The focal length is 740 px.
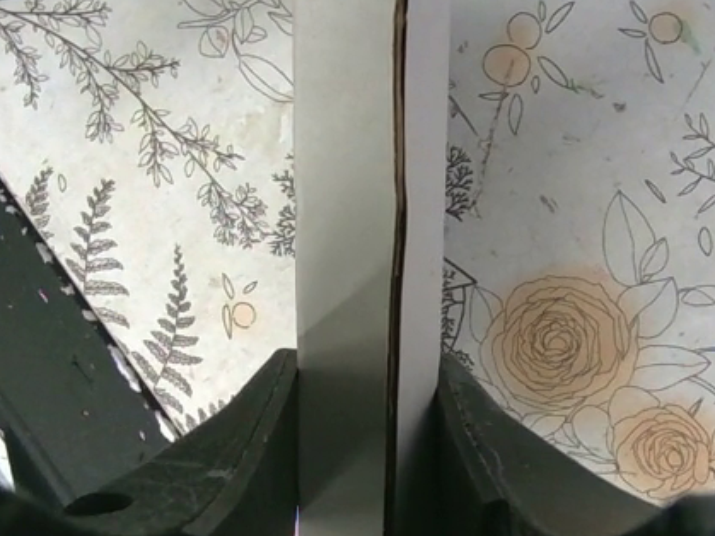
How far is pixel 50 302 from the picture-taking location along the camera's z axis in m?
0.227

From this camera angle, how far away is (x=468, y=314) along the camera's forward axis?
0.208 m

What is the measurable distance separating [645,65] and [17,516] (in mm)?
196

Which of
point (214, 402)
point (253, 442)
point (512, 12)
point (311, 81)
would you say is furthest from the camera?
point (214, 402)

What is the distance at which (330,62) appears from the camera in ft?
0.382

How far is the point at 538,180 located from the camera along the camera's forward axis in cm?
20.2

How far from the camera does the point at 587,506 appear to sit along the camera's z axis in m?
0.073

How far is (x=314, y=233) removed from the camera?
0.408 ft

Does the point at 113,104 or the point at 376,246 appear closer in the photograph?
the point at 376,246

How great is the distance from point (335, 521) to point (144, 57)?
14.9 centimetres

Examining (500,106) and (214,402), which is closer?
(500,106)

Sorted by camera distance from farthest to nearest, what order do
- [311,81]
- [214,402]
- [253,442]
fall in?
[214,402] → [311,81] → [253,442]

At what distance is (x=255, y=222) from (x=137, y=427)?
0.073 meters

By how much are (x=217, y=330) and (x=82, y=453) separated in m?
0.060

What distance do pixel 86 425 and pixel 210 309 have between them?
5.5 centimetres

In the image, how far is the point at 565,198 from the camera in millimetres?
201

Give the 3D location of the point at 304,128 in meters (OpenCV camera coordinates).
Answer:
(-0.009, -0.023, 0.121)

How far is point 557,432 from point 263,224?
0.337 ft

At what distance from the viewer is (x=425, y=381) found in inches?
4.94

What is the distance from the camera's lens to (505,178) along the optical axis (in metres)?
0.203

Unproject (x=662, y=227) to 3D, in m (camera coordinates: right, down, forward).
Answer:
(0.082, -0.011, 0.197)

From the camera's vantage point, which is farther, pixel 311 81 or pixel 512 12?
pixel 512 12

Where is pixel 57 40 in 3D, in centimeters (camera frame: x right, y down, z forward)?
(-8.9, -6.7, 21.9)
